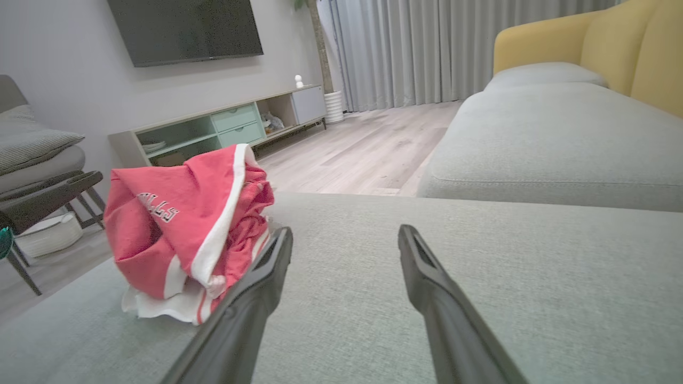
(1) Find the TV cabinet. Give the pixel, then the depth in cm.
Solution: [224, 125], 202 cm
